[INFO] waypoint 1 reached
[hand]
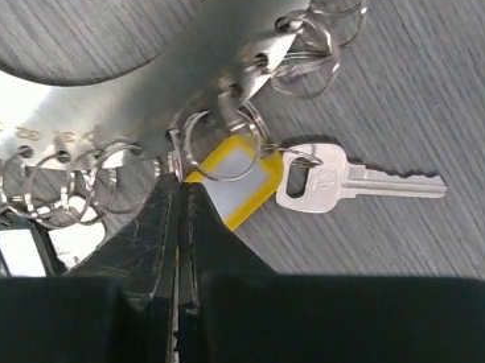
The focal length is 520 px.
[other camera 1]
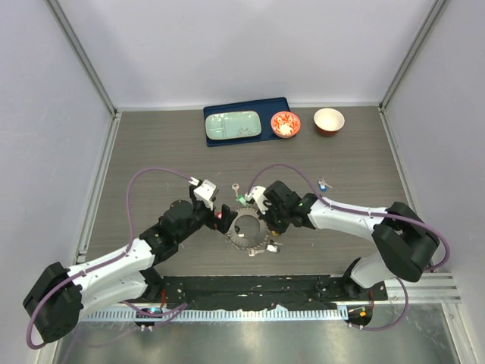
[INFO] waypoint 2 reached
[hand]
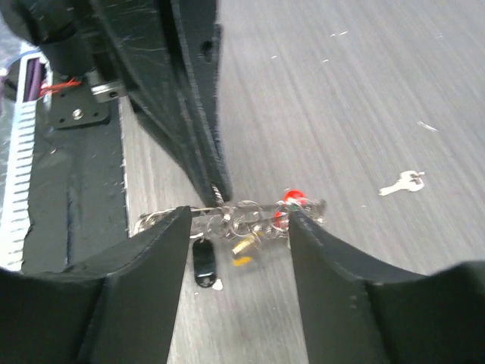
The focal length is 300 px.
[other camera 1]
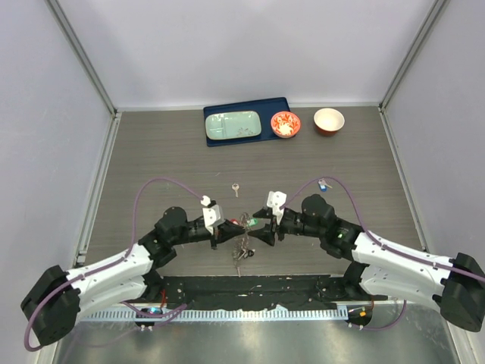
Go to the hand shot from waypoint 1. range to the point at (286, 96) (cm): 15.1
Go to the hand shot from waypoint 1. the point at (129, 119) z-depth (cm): 14.8
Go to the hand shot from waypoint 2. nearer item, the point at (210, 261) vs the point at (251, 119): point at (210, 261)
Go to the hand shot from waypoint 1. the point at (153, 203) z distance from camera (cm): 12.0
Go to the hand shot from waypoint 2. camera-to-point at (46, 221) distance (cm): 30.5
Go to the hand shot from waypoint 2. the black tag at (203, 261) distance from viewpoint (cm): 29.1
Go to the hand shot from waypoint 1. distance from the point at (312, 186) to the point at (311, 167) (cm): 0.7
